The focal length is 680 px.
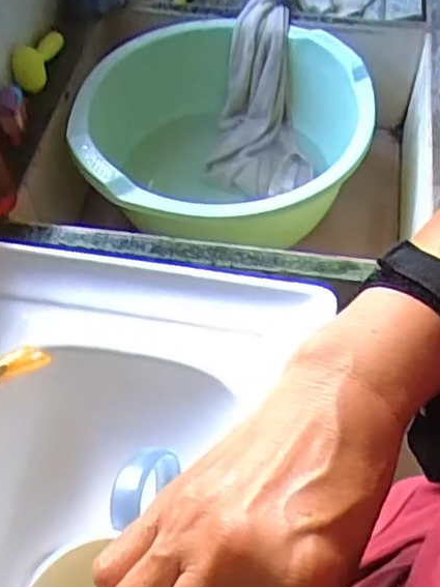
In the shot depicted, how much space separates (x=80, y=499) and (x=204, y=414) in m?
0.146

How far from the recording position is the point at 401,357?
283 millimetres

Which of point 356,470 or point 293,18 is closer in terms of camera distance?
point 356,470

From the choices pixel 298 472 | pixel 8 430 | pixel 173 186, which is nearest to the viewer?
pixel 298 472

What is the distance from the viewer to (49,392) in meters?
0.662

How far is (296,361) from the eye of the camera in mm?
297

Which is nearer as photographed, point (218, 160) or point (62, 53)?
point (62, 53)

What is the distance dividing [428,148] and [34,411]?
571mm

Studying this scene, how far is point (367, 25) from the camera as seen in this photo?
0.994m

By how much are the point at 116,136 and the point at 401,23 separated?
0.474 m

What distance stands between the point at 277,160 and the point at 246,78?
127 mm

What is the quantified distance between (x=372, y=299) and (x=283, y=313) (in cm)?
37.3

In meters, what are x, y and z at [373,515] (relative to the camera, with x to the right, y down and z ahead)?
(0.056, 0.081, 0.248)

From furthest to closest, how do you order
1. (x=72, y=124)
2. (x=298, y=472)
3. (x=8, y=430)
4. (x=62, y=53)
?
(x=62, y=53), (x=72, y=124), (x=8, y=430), (x=298, y=472)

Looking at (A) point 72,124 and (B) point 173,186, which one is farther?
(B) point 173,186

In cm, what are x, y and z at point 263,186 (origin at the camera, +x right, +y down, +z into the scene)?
(6.5, -15.9, 101.1)

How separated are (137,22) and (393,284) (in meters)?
0.822

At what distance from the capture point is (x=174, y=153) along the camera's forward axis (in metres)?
1.050

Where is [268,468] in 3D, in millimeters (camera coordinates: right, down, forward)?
(18, 65, 253)

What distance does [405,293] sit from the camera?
11.98 inches

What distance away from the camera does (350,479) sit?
0.252m

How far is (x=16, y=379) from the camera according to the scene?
0.655 m

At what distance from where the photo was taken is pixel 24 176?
0.863 meters
